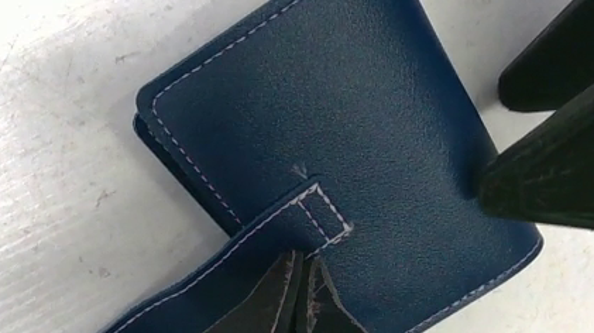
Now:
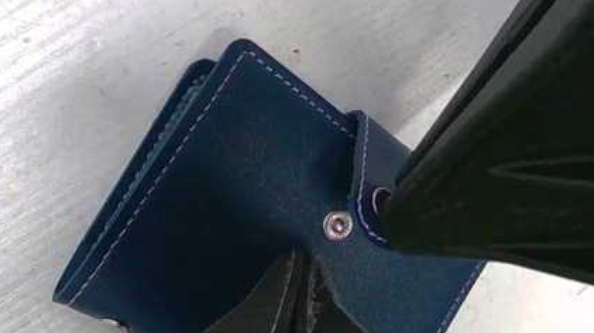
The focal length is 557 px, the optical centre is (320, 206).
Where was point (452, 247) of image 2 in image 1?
moved
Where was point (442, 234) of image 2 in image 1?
moved
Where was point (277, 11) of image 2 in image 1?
out of view
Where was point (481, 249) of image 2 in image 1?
moved
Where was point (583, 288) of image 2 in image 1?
out of view
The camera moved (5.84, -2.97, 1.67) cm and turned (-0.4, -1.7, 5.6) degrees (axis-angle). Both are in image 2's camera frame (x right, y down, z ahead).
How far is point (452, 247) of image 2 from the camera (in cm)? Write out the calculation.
In image 1: it moved, so can't triangulate
Estimated depth ≈ 12.2 cm
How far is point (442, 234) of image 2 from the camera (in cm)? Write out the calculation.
In image 1: it moved, so can't triangulate
Estimated depth ≈ 12.1 cm
